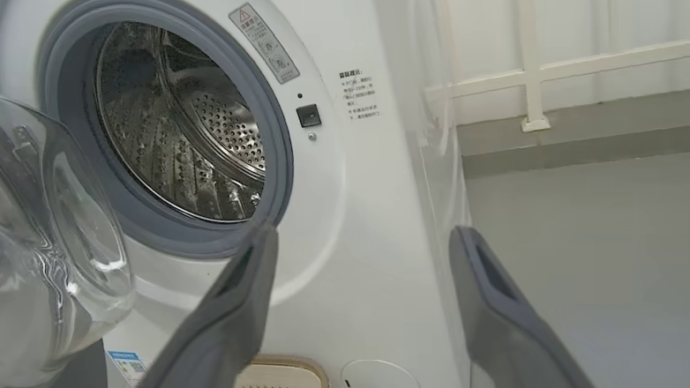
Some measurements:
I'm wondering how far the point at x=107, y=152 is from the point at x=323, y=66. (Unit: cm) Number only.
37.5
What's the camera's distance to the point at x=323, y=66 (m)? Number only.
0.385
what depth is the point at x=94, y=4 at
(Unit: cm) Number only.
43.0
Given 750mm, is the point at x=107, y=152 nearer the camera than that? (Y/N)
Y
